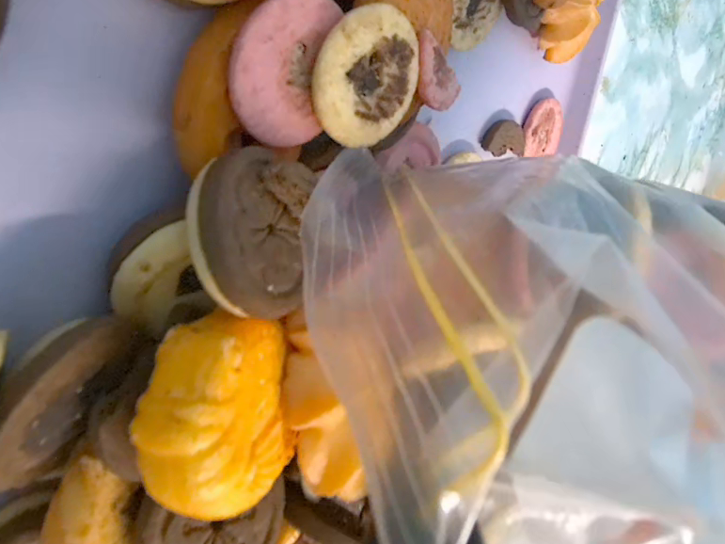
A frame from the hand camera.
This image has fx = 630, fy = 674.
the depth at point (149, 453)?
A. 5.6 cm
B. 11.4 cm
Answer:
B. 11.4 cm
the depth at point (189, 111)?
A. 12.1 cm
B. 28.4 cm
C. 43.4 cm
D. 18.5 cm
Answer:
A. 12.1 cm
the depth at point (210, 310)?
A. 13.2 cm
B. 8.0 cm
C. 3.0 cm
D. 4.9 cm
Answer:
A. 13.2 cm
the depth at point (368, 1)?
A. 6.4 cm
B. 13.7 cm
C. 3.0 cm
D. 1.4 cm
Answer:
B. 13.7 cm
